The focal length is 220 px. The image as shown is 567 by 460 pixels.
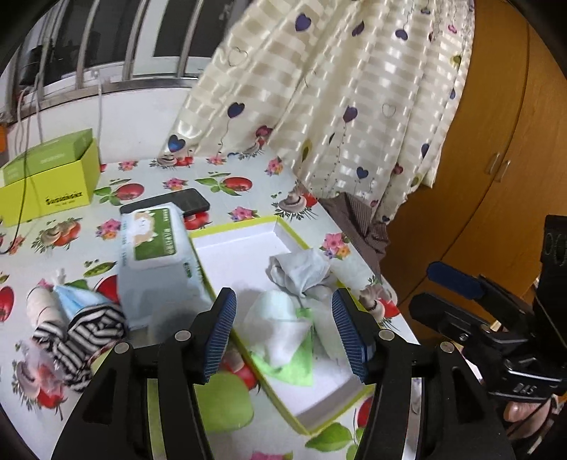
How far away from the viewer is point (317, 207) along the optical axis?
0.418 metres

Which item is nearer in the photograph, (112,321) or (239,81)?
(112,321)

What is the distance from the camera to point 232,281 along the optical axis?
0.914 feet

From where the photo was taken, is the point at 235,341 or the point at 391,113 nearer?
the point at 235,341

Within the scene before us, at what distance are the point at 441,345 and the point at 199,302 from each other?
183 millimetres

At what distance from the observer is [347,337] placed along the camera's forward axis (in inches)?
3.51

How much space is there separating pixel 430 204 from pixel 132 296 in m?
1.025

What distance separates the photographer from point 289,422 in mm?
156

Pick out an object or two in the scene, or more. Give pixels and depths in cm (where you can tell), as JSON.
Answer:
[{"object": "grey knotted sock", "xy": [301, 271], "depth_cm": 25.7}, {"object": "blue cloth", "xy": [76, 301]}, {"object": "curtain", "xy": [336, 88], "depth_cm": 48.0}, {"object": "white rolled cloth", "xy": [280, 318], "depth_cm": 20.8}, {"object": "striped sock", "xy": [76, 338]}, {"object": "black phone", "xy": [177, 203]}]

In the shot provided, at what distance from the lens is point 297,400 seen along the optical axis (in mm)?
180

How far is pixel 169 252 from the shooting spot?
0.679ft

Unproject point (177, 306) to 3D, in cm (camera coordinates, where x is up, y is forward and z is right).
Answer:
(-6.1, 17.1, -9.3)

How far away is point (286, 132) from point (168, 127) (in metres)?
0.327

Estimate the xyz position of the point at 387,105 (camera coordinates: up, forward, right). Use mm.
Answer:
(437, 560, 349)

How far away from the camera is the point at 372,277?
1.088ft

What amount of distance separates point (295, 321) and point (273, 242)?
17.0 cm

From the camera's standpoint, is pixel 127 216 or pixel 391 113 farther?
pixel 391 113

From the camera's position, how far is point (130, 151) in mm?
431
